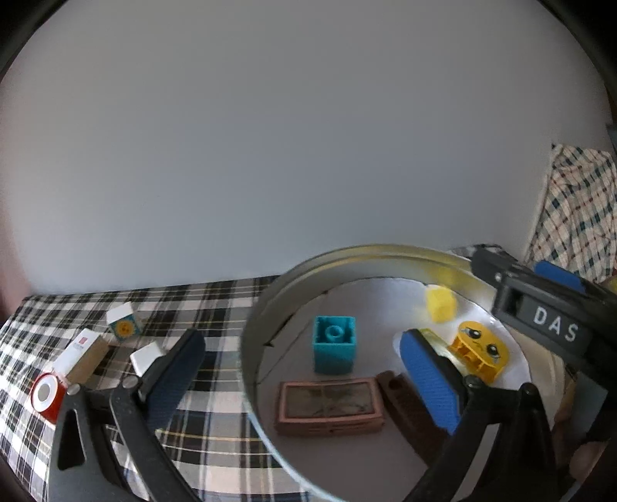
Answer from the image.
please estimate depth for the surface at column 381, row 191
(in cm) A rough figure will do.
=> 31 centimeters
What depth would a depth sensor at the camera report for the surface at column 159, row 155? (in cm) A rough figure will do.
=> 24 centimeters
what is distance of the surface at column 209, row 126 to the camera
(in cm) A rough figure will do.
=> 23 centimeters
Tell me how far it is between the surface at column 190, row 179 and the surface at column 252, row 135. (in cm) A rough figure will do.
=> 9 centimeters
